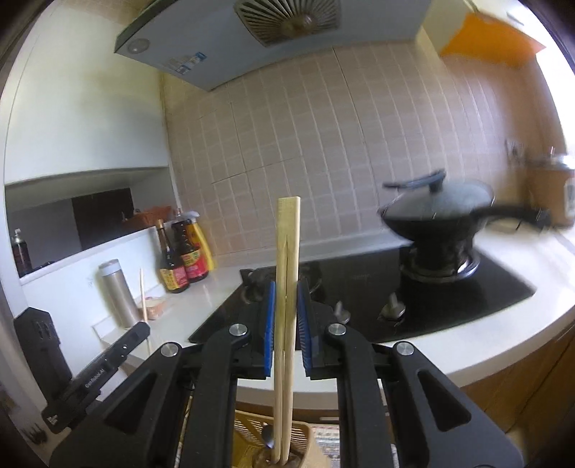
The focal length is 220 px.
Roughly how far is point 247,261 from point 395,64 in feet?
3.233

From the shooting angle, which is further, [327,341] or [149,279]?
[149,279]

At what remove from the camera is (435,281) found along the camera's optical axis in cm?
39.0

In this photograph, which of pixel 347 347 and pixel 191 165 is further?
pixel 191 165

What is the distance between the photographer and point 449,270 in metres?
0.388

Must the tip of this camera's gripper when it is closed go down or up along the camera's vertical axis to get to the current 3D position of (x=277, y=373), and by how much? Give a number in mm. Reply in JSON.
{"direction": "down", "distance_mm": 46}

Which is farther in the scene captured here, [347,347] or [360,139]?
[360,139]

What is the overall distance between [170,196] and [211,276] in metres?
0.413

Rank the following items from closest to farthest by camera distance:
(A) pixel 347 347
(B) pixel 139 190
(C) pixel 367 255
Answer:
1. (A) pixel 347 347
2. (C) pixel 367 255
3. (B) pixel 139 190

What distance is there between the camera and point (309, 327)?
0.268 feet

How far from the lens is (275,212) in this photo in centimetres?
82.5

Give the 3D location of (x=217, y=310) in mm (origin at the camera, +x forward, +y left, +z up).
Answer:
(526, 180, -194)

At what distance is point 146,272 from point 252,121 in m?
0.686

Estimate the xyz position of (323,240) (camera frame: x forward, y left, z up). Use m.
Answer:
(0.799, -0.135, -0.021)

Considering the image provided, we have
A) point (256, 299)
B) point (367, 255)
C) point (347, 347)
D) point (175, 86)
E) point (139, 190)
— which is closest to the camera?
point (347, 347)

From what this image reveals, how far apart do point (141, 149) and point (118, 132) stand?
0.139 metres

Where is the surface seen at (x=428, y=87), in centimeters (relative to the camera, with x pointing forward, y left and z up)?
(55.2, -52.2, 54.1)

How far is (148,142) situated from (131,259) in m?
0.495

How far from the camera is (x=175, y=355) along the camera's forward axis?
0.198 feet

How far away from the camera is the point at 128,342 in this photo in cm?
16.1

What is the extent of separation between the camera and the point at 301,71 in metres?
0.658

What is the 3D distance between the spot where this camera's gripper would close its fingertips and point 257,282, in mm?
474

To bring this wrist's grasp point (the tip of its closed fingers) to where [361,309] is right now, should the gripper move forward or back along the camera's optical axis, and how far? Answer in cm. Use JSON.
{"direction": "forward", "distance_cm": 26.4}

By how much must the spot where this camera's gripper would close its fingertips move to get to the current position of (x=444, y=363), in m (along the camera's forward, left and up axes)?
(0.071, -0.210, -0.136)

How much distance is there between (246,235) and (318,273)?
1.386ft

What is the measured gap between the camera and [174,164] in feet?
2.892

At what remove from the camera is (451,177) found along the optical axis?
0.620 meters
